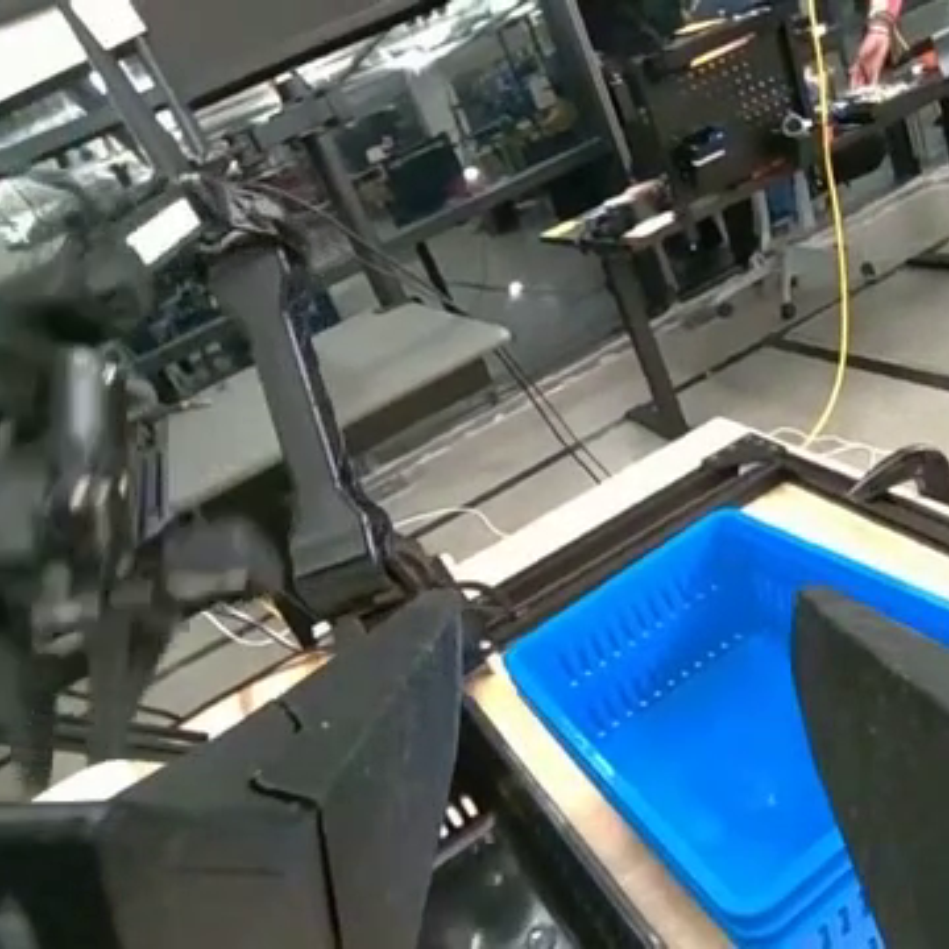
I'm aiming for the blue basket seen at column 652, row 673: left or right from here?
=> right
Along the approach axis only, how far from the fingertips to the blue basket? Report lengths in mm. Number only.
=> 205
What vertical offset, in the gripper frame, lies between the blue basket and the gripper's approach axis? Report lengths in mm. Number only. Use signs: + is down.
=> 144
